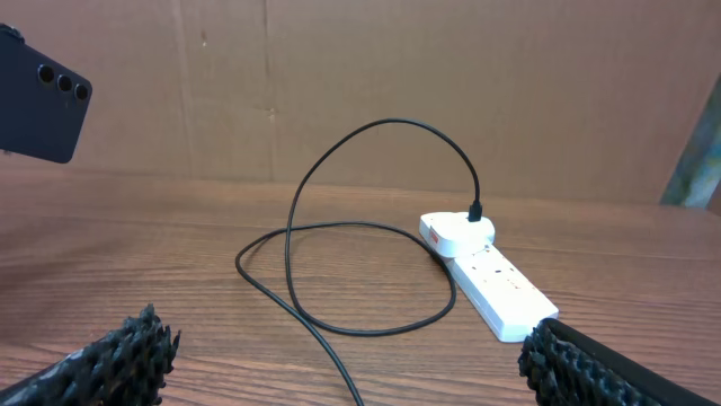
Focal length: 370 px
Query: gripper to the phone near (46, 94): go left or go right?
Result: left
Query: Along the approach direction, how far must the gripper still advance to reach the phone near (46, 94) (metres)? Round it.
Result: 0.21
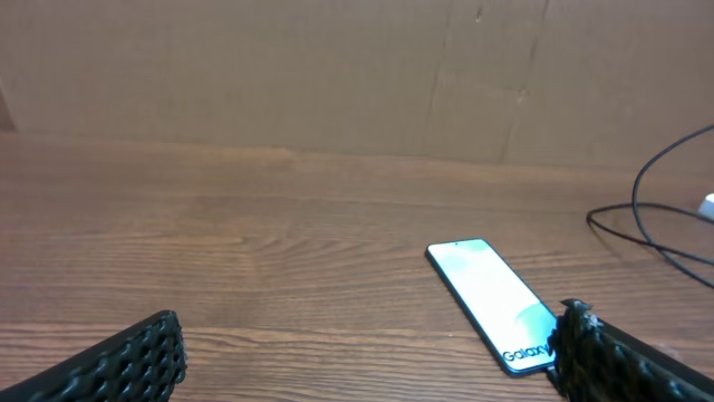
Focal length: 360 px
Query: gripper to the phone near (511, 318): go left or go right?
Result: right
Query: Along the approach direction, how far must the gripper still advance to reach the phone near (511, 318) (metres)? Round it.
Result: 0.17
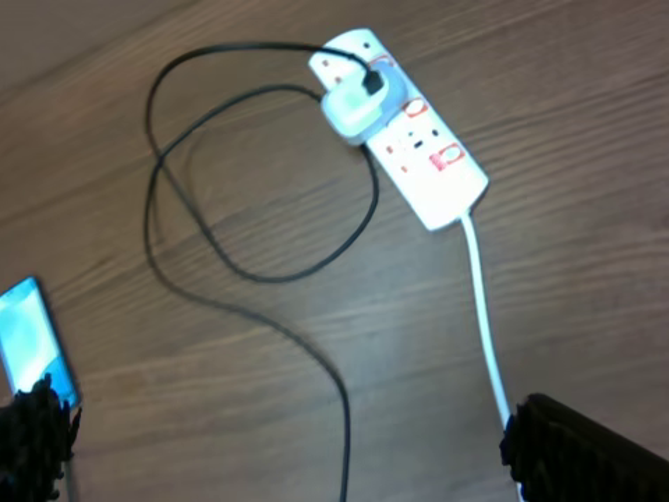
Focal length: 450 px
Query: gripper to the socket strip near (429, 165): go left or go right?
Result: right
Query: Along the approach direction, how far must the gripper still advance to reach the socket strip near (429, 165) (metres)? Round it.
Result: 0.31
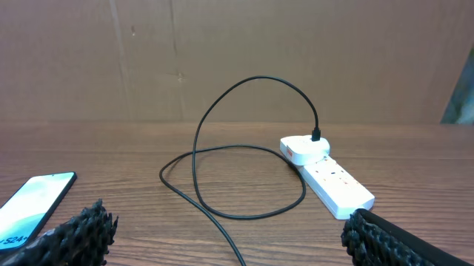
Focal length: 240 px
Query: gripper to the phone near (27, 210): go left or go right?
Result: left
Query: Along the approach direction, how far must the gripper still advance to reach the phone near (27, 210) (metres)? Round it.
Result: 0.19
